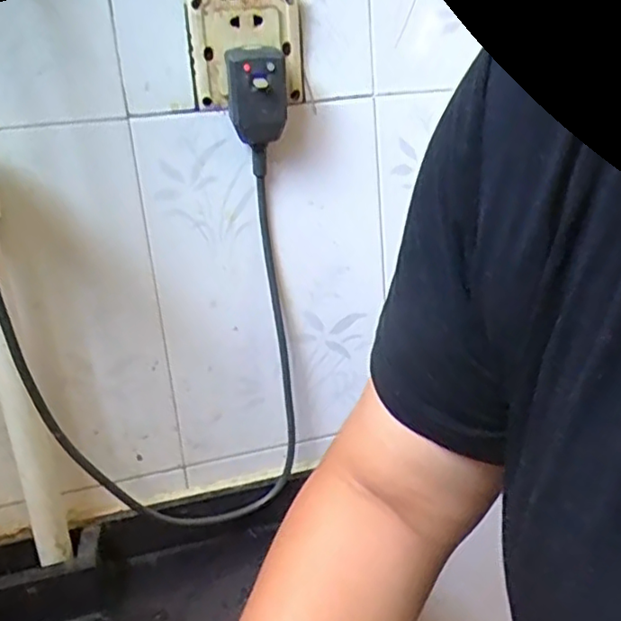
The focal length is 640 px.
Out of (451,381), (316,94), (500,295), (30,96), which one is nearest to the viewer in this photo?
(500,295)

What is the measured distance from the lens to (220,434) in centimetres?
57.1

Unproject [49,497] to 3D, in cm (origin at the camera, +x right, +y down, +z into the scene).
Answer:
(-20.7, 14.8, 50.3)

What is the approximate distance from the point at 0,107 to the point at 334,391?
350 mm

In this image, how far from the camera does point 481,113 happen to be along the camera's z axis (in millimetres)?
264

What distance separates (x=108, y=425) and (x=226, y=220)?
197 mm

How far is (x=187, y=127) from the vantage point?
487mm

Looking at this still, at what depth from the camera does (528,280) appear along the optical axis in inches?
9.66

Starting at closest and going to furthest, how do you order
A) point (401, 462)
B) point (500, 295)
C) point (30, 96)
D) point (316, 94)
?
point (500, 295), point (401, 462), point (30, 96), point (316, 94)

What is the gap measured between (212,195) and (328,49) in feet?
0.486

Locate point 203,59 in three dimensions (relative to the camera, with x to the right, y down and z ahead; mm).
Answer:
(-80, -189, 478)

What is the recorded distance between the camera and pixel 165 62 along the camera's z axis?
47.4 cm

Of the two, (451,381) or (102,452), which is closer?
(451,381)

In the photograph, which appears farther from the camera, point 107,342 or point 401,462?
point 107,342

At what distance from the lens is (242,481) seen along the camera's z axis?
58.0 centimetres

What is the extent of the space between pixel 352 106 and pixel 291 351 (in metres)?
0.214

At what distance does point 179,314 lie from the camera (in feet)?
1.735

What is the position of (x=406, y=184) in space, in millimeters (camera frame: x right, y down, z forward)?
(84, -111, 559)

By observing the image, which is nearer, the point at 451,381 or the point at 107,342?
the point at 451,381

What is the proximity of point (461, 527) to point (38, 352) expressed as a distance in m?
0.323

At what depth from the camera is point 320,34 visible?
500 mm

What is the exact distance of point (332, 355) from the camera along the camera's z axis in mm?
573

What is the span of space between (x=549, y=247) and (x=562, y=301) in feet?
0.068
